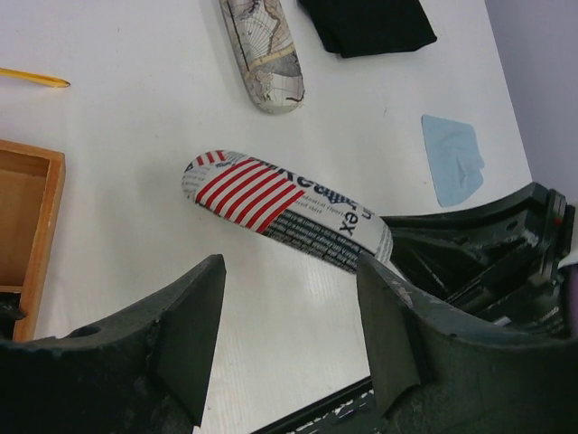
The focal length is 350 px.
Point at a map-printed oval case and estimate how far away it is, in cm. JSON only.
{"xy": [257, 26], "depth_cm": 34.1}
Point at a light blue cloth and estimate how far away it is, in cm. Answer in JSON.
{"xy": [456, 162], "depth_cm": 53.7}
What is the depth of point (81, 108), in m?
0.280
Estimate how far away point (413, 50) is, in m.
0.518
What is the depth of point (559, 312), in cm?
21.1
